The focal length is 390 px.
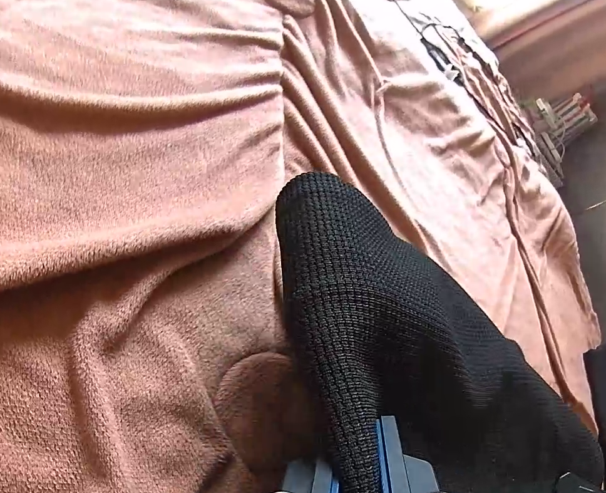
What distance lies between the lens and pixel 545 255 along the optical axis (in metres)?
0.546

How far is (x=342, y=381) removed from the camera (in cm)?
10.1

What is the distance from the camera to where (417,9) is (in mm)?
631

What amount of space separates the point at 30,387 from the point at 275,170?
160mm

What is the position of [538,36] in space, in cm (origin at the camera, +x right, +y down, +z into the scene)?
(92.2, -95.4, 123.2)

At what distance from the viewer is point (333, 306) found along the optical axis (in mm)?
112

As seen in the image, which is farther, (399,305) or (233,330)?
(233,330)

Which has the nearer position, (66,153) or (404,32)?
(66,153)

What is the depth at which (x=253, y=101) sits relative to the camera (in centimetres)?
22.8

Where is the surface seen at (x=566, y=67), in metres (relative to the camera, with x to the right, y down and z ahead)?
(1.146, -0.908, 1.339)

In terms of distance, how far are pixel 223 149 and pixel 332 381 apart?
0.448 feet

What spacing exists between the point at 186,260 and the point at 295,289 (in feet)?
0.174

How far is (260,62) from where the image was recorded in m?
0.257

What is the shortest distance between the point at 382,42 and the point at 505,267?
0.958 feet

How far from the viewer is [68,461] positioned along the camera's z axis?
0.089 m

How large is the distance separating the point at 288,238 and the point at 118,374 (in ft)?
0.242

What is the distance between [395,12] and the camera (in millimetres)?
519

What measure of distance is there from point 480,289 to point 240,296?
0.252m

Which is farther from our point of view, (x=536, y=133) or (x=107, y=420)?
(x=536, y=133)

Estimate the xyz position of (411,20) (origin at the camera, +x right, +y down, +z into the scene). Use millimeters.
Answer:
(160, -385, 544)

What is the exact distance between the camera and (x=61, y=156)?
5.32 inches

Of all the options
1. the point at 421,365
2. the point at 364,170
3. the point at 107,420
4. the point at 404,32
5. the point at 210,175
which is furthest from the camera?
the point at 404,32

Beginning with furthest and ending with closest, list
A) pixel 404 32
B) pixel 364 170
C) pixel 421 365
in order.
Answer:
pixel 404 32 > pixel 364 170 > pixel 421 365
